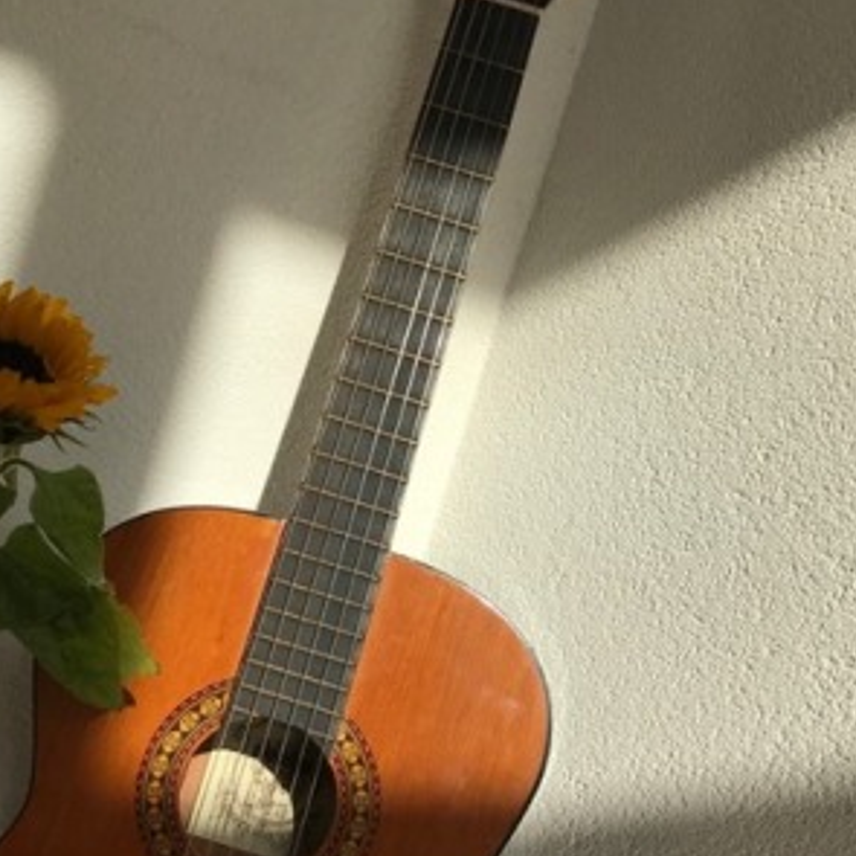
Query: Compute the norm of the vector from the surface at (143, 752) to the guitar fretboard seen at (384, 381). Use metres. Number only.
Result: 0.25
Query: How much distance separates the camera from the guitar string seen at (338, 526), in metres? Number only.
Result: 1.39
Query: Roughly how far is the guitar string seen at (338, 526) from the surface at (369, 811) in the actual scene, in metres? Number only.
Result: 0.16
